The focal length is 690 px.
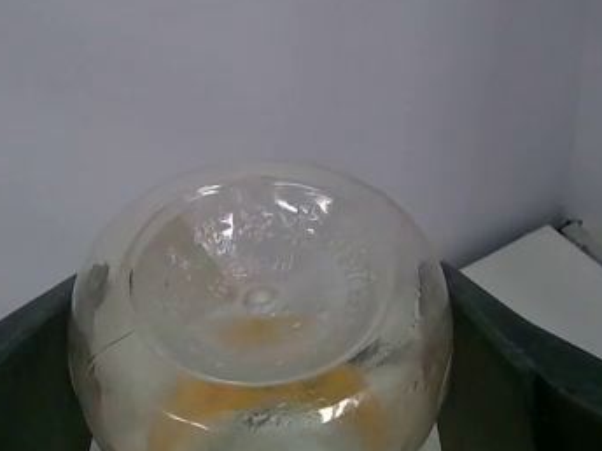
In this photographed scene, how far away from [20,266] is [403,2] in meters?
0.36

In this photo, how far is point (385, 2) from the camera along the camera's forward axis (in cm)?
53.4

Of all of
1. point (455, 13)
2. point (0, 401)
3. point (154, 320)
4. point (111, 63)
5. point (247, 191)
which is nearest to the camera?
point (0, 401)

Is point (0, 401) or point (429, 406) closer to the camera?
point (0, 401)

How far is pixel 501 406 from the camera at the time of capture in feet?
0.30

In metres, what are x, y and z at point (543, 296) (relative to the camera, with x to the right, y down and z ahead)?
(0.243, 0.071, 0.699)

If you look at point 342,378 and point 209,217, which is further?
point 209,217

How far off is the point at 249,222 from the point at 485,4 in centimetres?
51.8

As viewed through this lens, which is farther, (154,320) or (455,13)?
(455,13)

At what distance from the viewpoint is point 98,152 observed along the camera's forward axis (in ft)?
1.61

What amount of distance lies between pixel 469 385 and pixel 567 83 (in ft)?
2.13

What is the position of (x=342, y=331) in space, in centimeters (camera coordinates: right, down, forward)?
(0.7, 1.7, 11.3)

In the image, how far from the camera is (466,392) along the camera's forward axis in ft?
0.36

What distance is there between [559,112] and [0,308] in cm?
55.4

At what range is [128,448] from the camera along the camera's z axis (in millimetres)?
108

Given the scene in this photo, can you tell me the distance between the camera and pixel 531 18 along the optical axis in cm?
61.4

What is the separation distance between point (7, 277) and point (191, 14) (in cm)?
23.6

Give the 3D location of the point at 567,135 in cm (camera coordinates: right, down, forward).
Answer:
(28.3, -9.6, 73.0)

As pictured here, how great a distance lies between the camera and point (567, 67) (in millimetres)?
675

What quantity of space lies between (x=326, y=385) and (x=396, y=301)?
21 millimetres

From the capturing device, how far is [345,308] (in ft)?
0.38

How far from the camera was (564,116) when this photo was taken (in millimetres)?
712

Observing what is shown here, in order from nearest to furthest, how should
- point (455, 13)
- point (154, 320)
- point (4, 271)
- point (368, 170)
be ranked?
point (154, 320) < point (4, 271) < point (455, 13) < point (368, 170)
